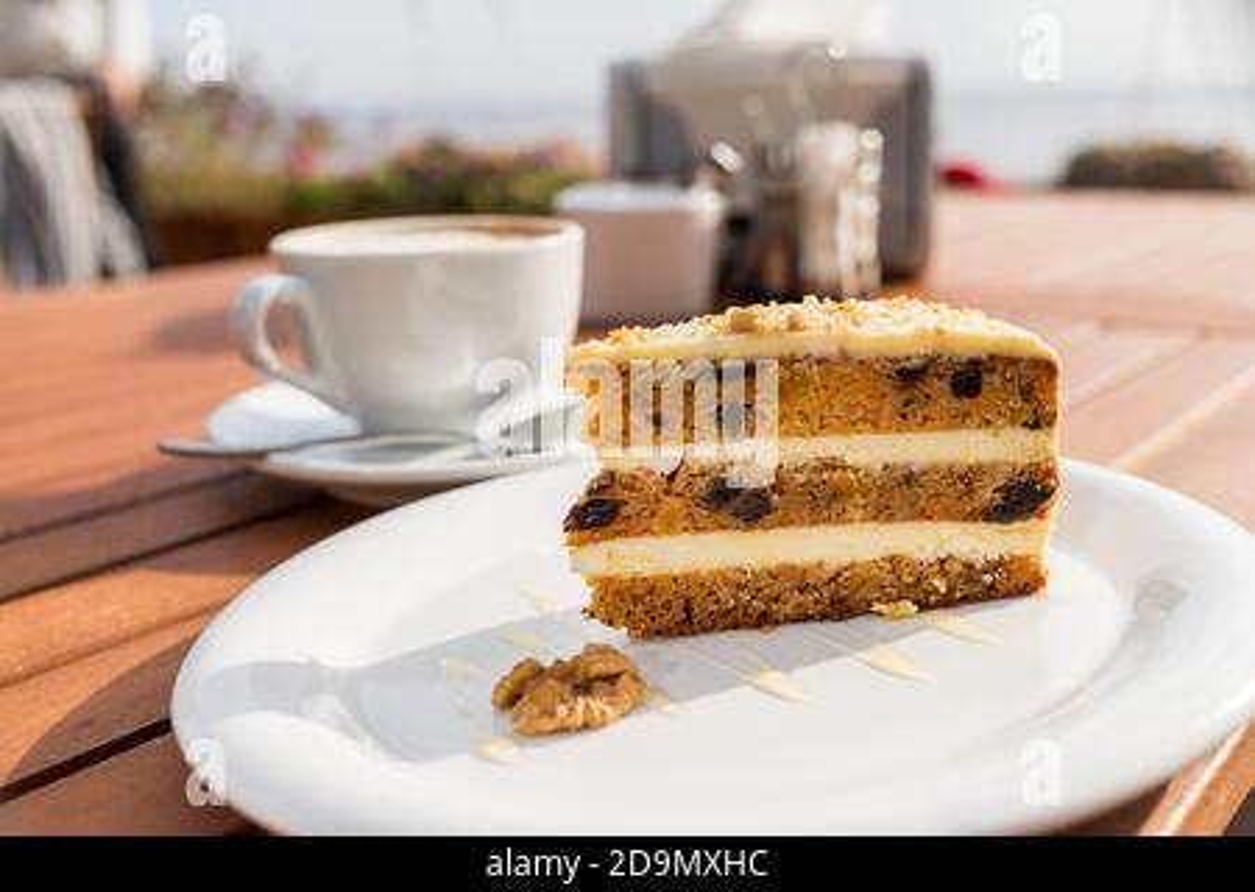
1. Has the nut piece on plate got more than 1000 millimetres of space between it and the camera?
no
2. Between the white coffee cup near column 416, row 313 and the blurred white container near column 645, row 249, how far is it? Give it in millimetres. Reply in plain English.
The blurred white container near column 645, row 249 and the white coffee cup near column 416, row 313 sit about 263 millimetres from each other.
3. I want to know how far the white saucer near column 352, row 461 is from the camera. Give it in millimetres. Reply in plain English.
Along the camera's viewing axis, the white saucer near column 352, row 461 is 686 millimetres out.
